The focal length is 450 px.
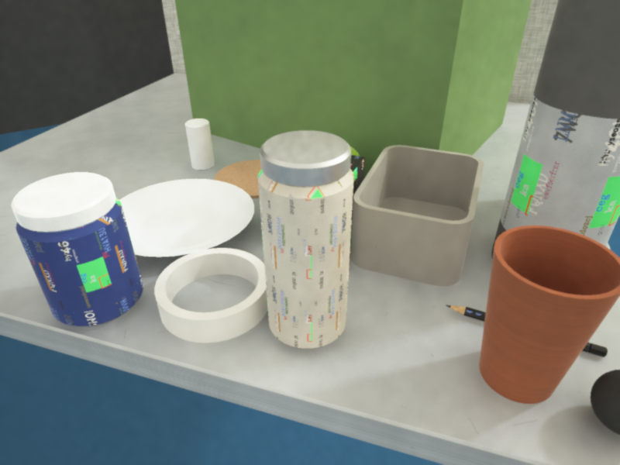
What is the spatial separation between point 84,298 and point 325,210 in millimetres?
202

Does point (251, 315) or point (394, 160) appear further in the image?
point (394, 160)

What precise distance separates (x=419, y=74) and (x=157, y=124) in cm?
45.6

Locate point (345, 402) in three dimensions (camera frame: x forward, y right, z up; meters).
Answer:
(0.304, 0.024, -0.114)

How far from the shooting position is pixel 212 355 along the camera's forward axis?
33.8cm

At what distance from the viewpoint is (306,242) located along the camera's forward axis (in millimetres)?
283

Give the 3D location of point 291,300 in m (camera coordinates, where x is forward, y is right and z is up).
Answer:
(0.312, -0.013, -0.047)

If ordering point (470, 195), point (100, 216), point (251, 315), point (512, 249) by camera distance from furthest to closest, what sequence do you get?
point (470, 195) → point (251, 315) → point (100, 216) → point (512, 249)

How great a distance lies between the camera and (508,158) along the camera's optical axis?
0.628m

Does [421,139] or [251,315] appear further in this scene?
[421,139]

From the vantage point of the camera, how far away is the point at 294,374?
1.059 feet

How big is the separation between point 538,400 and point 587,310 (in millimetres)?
90

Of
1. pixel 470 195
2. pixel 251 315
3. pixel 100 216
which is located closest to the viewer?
pixel 100 216

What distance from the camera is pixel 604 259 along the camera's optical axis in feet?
0.899

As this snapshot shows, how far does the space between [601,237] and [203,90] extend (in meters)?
0.544

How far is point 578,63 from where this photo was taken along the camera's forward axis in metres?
0.307

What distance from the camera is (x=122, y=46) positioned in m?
2.514

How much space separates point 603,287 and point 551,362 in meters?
0.055

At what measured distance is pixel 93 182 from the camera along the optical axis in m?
0.342

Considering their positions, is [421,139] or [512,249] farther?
[421,139]

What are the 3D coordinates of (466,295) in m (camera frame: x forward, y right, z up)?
(0.392, 0.136, -0.055)

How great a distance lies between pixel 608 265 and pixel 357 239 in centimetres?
19.6

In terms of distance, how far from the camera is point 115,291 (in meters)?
0.353
